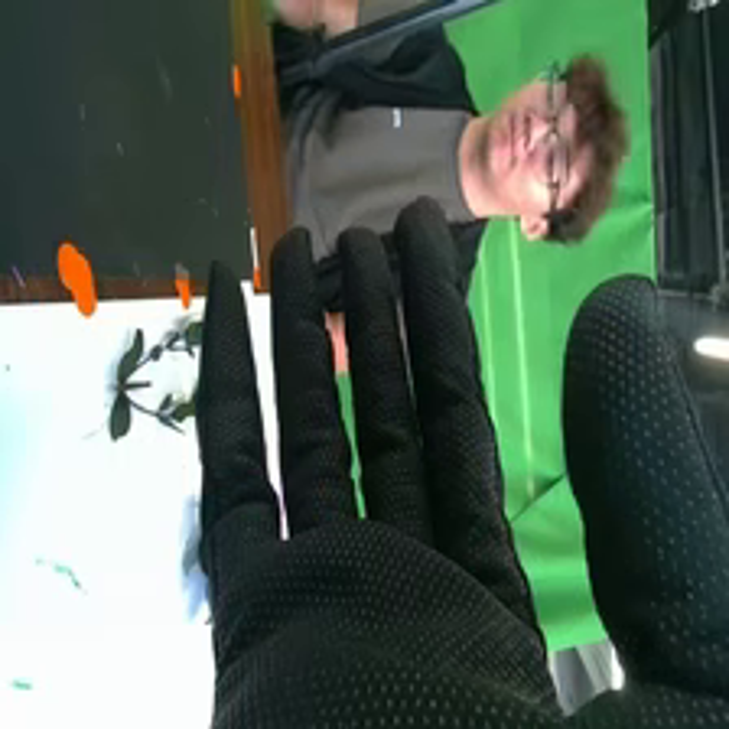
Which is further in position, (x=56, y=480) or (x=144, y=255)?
(x=144, y=255)

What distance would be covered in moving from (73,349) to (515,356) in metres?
1.39

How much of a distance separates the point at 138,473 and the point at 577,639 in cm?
161.1

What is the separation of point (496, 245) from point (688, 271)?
178.9 centimetres

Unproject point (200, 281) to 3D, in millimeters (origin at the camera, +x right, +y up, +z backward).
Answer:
(-131, 35, -286)

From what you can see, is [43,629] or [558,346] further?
[558,346]

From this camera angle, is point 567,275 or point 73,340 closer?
point 73,340

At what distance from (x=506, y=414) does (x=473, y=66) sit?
0.72 metres

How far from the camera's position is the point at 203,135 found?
30.8 centimetres

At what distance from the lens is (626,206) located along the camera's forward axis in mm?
1279

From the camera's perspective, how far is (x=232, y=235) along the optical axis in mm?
343

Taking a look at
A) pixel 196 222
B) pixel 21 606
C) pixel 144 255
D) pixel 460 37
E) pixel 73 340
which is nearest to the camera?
pixel 21 606

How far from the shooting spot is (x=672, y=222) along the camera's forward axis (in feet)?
7.76

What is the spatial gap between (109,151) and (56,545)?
0.12 meters

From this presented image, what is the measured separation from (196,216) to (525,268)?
129.5cm

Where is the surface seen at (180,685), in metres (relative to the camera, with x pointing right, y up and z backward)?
(-0.117, -0.113, -0.227)

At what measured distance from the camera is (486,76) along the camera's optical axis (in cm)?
127.0

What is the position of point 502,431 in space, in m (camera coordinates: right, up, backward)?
(0.510, -0.147, -1.390)

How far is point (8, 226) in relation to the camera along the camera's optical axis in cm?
15.4

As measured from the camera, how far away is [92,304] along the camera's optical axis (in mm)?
190

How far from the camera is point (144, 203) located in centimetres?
23.3

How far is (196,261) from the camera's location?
28.3 centimetres

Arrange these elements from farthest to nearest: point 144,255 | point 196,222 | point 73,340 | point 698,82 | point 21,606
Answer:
point 698,82
point 196,222
point 144,255
point 73,340
point 21,606
